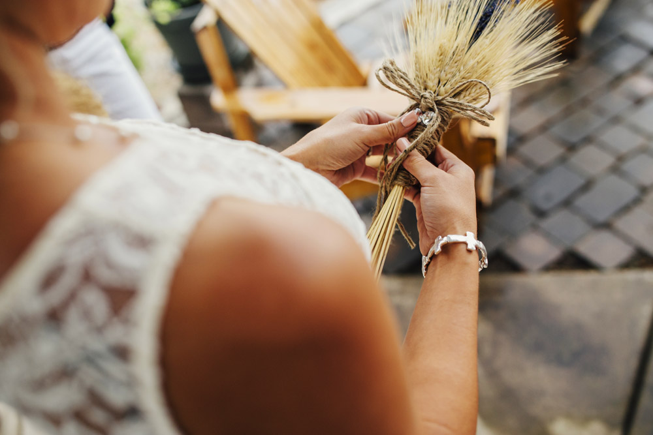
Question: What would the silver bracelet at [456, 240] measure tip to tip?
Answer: About 6.4 centimeters.

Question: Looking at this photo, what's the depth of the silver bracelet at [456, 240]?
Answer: About 63.6 centimeters.

